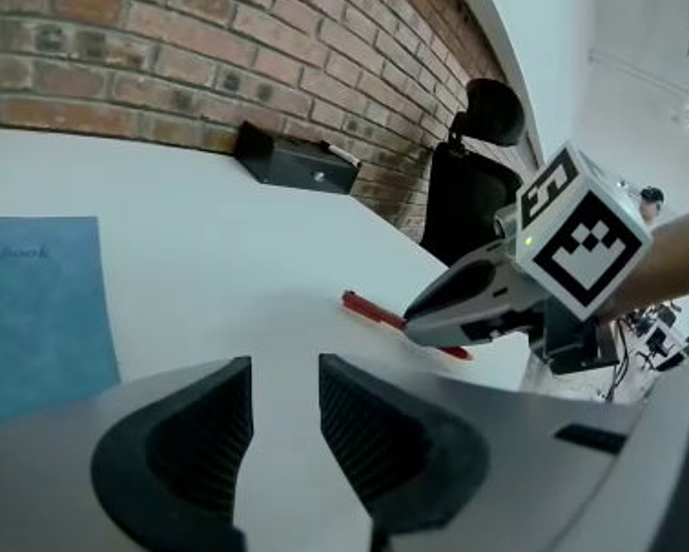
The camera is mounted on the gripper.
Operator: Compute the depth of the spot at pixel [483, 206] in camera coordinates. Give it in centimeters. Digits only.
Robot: 77.2
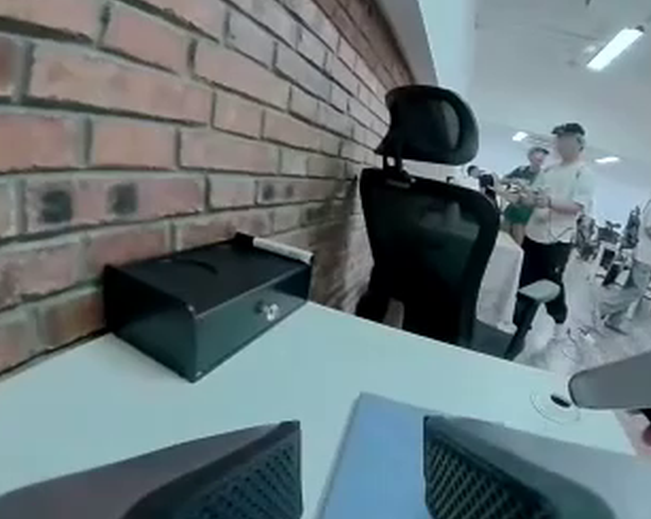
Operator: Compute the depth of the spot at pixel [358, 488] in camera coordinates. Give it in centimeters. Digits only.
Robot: 20.6
